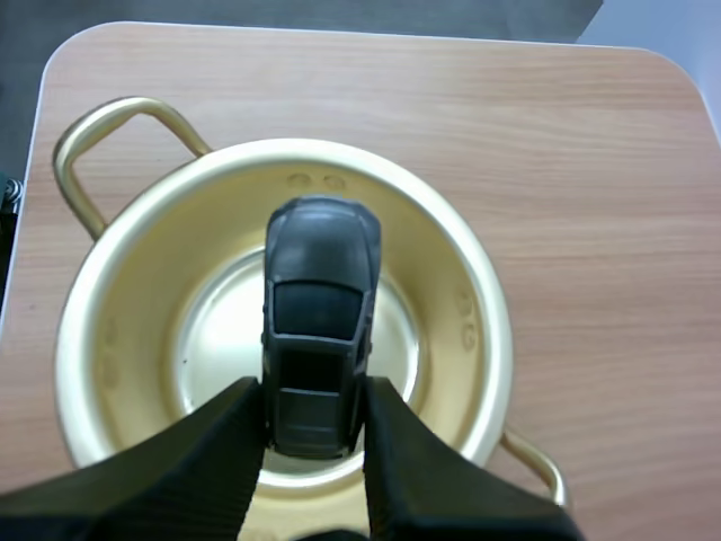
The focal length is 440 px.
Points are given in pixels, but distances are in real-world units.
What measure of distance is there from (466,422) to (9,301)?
22.5cm

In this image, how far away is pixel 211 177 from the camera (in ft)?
0.581

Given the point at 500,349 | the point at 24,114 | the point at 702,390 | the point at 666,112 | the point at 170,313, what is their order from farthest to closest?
the point at 24,114 > the point at 666,112 > the point at 702,390 > the point at 170,313 > the point at 500,349

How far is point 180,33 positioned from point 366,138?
5.40 inches

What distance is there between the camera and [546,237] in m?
0.267

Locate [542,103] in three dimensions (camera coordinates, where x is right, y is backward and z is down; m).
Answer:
(0.124, -0.300, -0.119)

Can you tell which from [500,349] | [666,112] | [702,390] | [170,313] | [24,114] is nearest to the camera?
[500,349]

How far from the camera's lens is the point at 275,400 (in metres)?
0.106

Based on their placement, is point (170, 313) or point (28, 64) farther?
point (28, 64)

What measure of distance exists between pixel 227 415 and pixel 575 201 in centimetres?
26.1

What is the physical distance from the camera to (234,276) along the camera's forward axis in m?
0.225

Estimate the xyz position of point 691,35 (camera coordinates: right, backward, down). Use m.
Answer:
(0.249, -0.329, -0.182)

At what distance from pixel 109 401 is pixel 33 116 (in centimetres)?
120.1

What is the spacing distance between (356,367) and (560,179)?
0.238 m

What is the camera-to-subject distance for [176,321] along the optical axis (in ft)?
0.692

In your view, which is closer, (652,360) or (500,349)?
(500,349)

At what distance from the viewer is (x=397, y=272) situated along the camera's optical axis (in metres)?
0.222

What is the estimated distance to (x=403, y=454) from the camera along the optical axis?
0.236 feet

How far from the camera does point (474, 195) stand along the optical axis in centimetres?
26.9

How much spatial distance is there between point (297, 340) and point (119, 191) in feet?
0.649

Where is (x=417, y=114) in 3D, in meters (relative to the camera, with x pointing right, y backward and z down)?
(0.035, -0.282, -0.104)

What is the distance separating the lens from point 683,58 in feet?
1.105

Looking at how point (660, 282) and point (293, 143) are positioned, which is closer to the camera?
point (293, 143)
